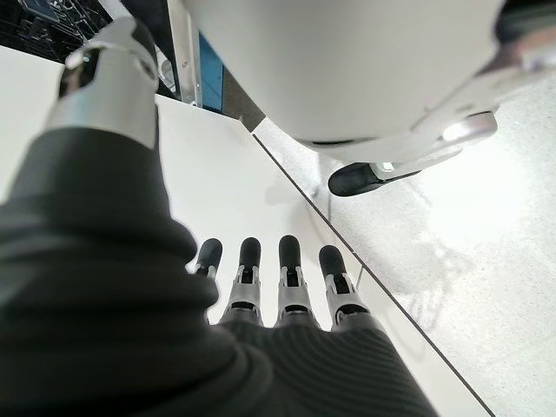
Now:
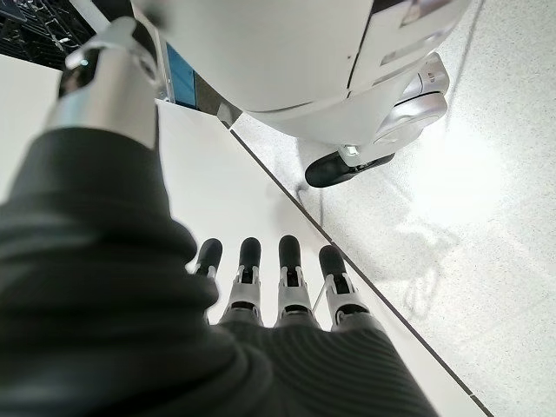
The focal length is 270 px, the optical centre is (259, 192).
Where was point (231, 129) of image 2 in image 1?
[253, 133]
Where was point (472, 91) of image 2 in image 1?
[510, 103]
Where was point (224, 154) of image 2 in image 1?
[249, 160]
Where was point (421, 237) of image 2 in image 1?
[449, 253]
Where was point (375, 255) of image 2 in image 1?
[399, 269]
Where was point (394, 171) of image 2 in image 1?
[423, 184]
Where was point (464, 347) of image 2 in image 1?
[489, 369]
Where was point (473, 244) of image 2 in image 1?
[505, 263]
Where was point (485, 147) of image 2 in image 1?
[522, 162]
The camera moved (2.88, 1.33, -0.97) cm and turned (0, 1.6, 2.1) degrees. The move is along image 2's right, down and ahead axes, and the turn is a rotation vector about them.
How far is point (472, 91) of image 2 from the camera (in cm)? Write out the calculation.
In image 1: (510, 103)
Lens distortion: too large to triangulate
Estimated depth ≈ 48.9 cm
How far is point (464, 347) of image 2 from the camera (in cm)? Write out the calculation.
In image 1: (489, 369)
Lens distortion: too large to triangulate
Estimated depth ≈ 52.6 cm
